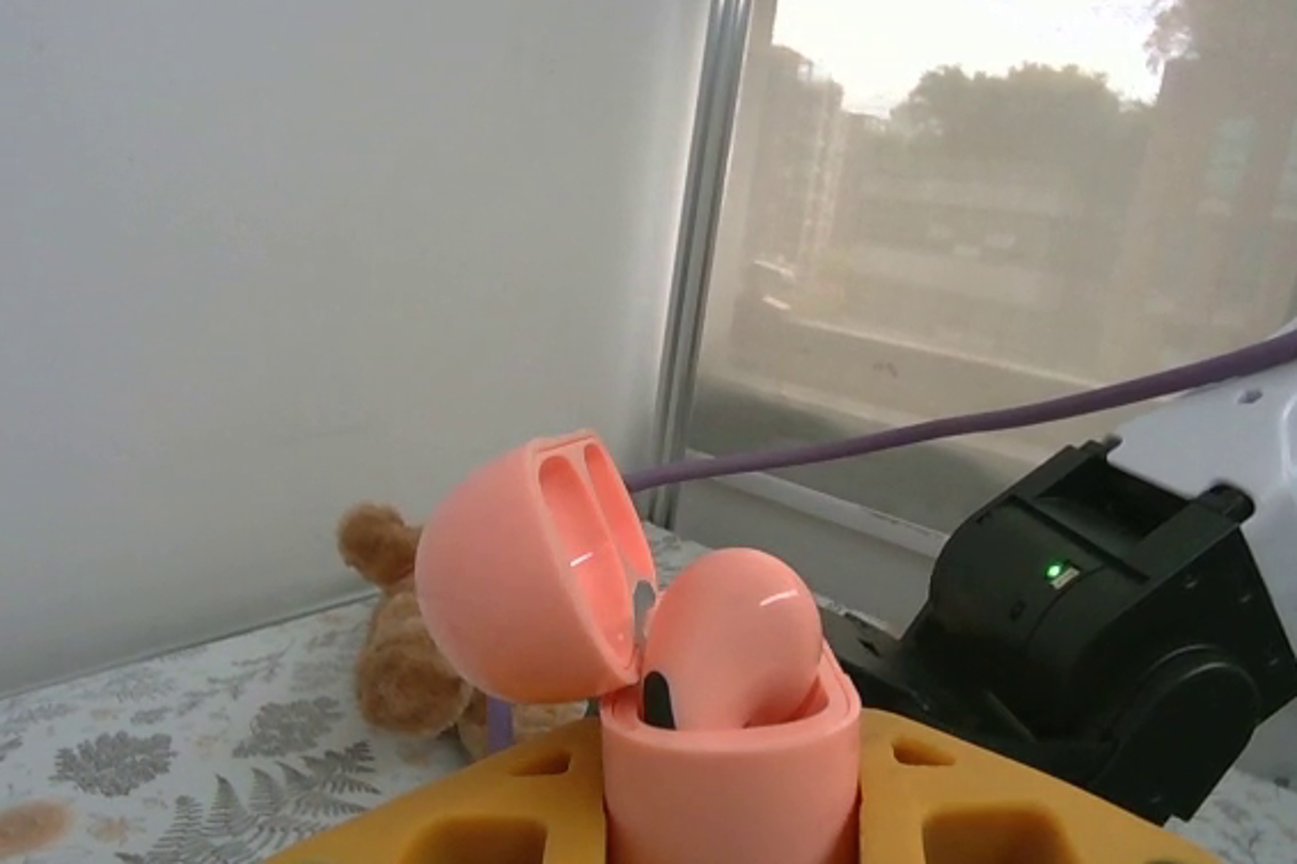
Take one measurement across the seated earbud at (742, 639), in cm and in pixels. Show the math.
Real size ~ 1.4 cm
Edges: (647, 639), (823, 639)
Apparent size = 823 - 647 = 176 px
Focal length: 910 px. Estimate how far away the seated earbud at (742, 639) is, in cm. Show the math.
Depth = focal length * real size / apparent size = 910 * 1.4 / 176 = 7.2 cm
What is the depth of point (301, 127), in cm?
66.1
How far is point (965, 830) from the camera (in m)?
0.069
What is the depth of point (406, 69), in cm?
71.5
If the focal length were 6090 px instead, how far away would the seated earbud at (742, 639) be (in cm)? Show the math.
Depth = focal length * real size / apparent size = 6090 * 1.4 / 176 = 48.4 cm
